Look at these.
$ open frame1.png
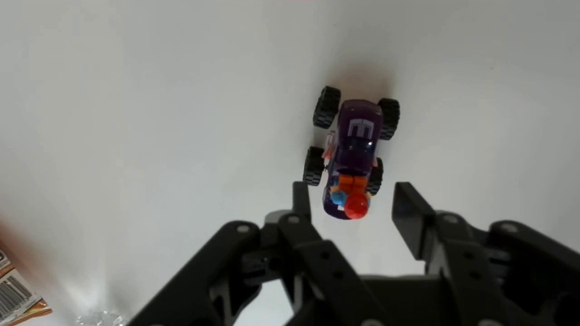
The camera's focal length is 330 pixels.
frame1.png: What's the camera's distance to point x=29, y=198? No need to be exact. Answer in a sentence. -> Point x=29, y=198 sits 27 cm from the camera.
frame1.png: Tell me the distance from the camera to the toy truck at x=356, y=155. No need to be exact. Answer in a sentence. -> By my estimate, the toy truck at x=356, y=155 is 20 cm from the camera.
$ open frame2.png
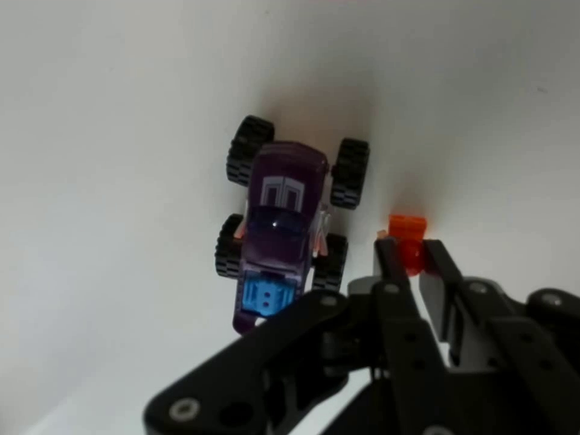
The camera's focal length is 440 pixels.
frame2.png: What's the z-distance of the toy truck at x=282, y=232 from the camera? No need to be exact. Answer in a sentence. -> The range from the camera to the toy truck at x=282, y=232 is 16 cm.
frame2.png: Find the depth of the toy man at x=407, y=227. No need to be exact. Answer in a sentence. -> Looking through the camera, the toy man at x=407, y=227 is about 19 cm away.
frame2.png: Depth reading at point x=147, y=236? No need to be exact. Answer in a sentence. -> The z-distance from the camera to point x=147, y=236 is 22 cm.
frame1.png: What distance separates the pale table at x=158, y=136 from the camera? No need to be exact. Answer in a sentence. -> The camera sees the pale table at x=158, y=136 at a depth of 25 cm.
